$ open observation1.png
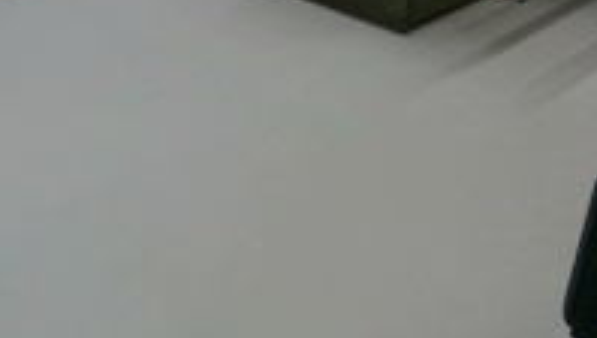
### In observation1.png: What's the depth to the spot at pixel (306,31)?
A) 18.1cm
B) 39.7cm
B) 39.7cm

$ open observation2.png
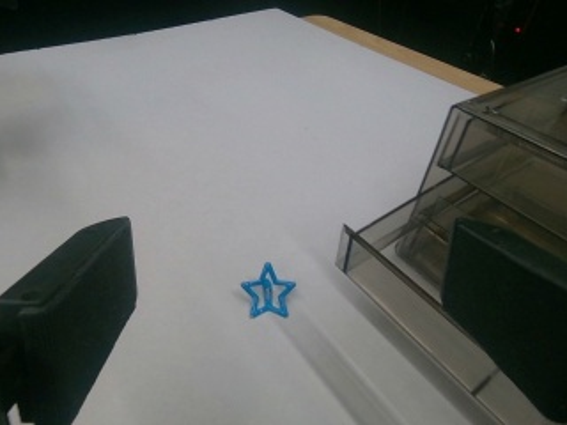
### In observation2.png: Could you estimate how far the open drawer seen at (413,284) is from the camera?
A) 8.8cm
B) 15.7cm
B) 15.7cm

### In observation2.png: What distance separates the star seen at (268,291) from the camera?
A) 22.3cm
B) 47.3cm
A) 22.3cm

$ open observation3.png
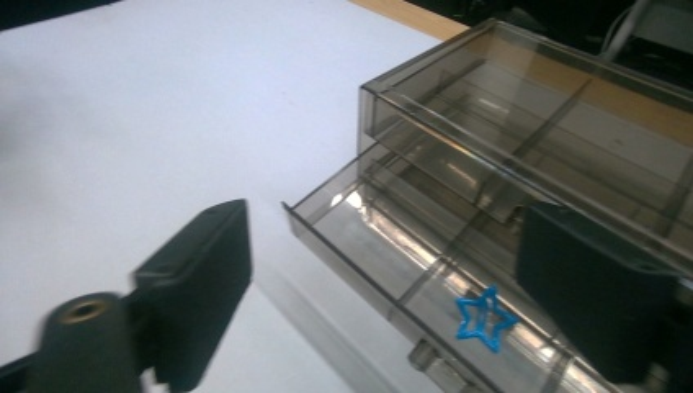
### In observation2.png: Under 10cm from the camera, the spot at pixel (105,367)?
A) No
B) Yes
A) No

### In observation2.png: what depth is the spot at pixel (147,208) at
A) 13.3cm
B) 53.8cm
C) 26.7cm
C) 26.7cm

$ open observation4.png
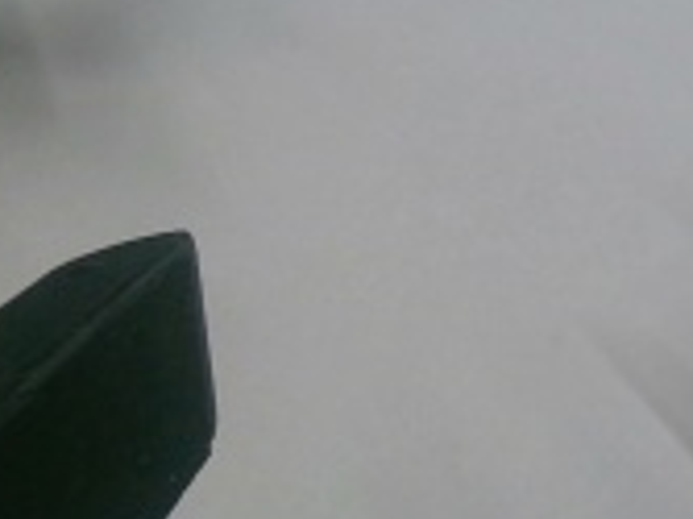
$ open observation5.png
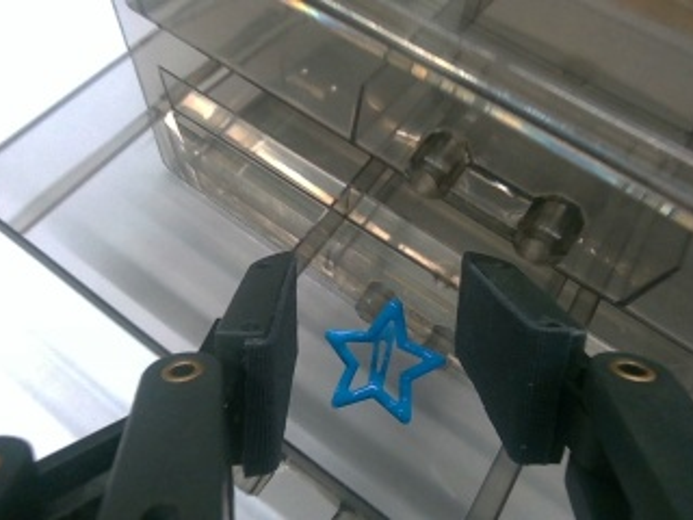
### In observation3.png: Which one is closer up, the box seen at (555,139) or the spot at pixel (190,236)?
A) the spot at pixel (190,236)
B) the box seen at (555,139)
A) the spot at pixel (190,236)

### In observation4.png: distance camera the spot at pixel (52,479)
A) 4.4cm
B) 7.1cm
B) 7.1cm

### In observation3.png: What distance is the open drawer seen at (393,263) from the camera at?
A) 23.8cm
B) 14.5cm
A) 23.8cm

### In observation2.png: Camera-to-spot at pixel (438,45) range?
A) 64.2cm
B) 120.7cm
B) 120.7cm

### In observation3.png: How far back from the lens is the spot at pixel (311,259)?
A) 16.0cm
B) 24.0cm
B) 24.0cm

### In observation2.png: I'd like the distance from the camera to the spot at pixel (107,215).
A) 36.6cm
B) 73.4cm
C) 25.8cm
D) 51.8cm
C) 25.8cm

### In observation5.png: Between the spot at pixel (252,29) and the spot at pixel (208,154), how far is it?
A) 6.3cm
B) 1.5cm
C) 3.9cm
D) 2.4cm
A) 6.3cm

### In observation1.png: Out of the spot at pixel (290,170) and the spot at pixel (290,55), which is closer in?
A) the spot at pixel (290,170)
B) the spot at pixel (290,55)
A) the spot at pixel (290,170)

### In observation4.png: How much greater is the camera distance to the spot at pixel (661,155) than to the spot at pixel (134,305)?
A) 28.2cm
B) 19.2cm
B) 19.2cm

